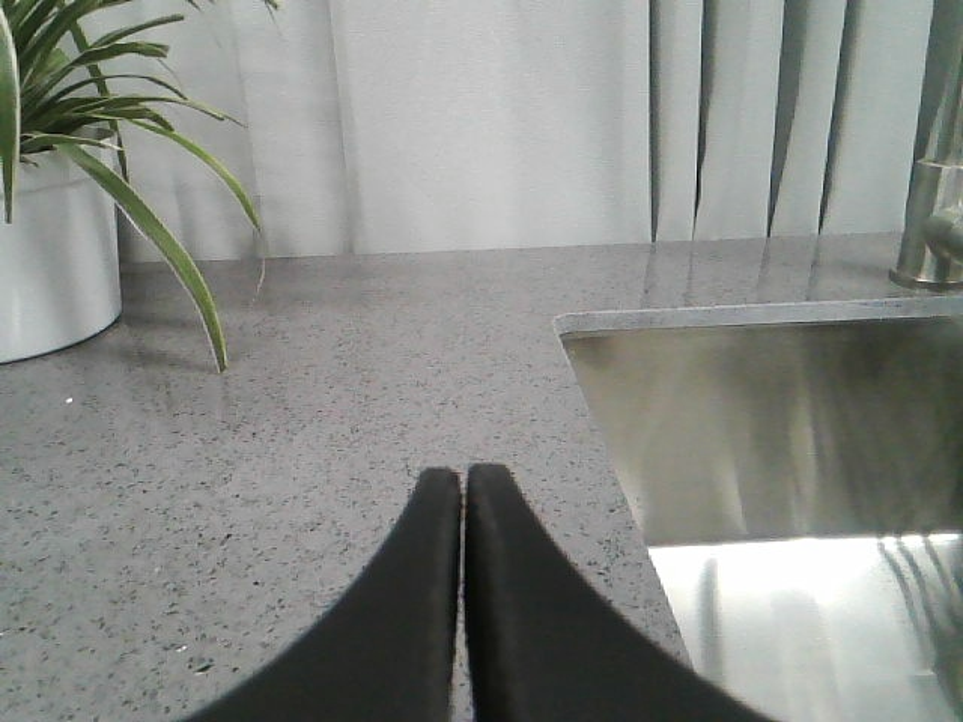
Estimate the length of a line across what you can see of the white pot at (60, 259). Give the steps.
Physical span ≈ 12.6 cm
Edge pixels: (60, 157), (60, 348)
Apparent span = 348 - 157 = 191 px
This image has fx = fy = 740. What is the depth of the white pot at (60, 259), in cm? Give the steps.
Depth = focal length · physical span / apparent span = 740 · 12.6 / 191 = 48.8 cm
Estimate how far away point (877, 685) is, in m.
0.46
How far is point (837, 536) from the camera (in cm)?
58.7
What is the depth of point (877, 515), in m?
0.59
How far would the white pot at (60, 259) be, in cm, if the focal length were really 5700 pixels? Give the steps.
Depth = focal length · physical span / apparent span = 5700 · 12.6 / 191 = 376.0 cm
